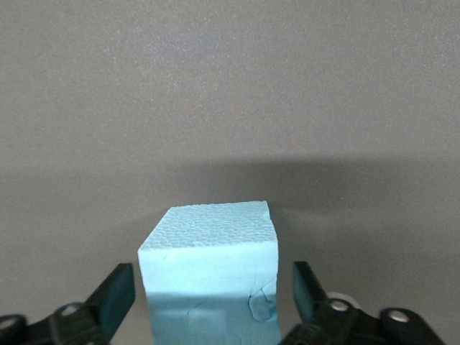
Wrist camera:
Q1. Distance from the end of the fingers to the block near 208,259, please. Use centimeters.
A1. 6.3 centimetres

